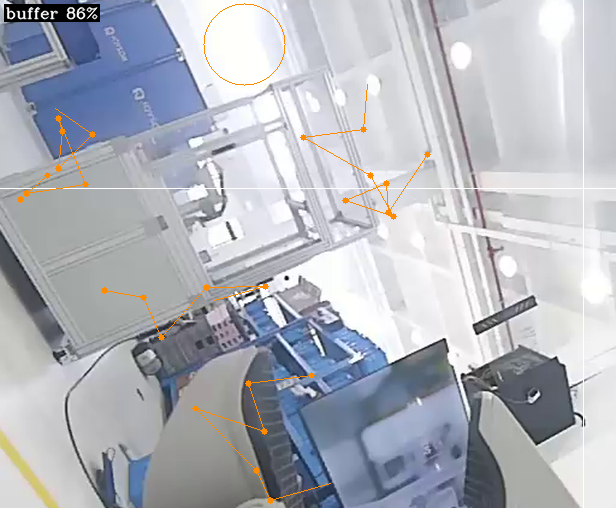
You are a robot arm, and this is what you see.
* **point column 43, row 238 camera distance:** 3.1 m
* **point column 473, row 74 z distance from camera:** 6.2 m
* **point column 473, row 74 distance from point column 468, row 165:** 0.9 m
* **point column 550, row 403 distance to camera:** 2.6 m
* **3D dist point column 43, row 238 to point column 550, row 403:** 2.6 m
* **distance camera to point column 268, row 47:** 8.3 m
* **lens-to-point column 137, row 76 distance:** 4.6 m
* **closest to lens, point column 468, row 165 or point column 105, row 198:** point column 105, row 198
